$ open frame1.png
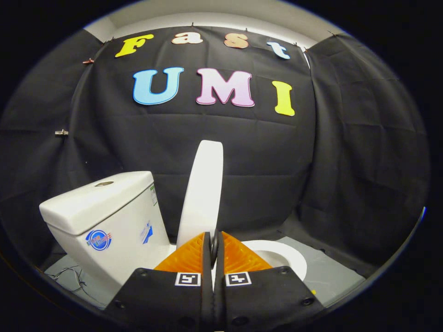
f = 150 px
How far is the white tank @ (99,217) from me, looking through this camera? 13.9 cm
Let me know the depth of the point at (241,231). 98.7 cm
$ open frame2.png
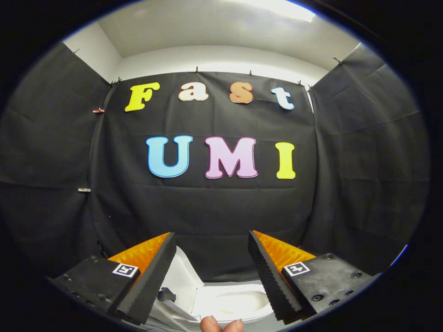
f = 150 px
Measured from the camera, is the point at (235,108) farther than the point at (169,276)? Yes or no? yes
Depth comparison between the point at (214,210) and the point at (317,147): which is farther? the point at (317,147)
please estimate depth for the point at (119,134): 87.9 cm
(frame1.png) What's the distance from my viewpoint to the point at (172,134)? 73.8 cm
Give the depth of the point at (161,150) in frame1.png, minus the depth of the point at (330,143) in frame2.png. -25.0 cm
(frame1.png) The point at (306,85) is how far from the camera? 93.3 cm
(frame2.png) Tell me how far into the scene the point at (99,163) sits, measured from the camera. 81.0 cm
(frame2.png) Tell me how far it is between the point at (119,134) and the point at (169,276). 102.4 cm
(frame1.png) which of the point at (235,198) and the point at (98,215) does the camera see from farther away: the point at (235,198)
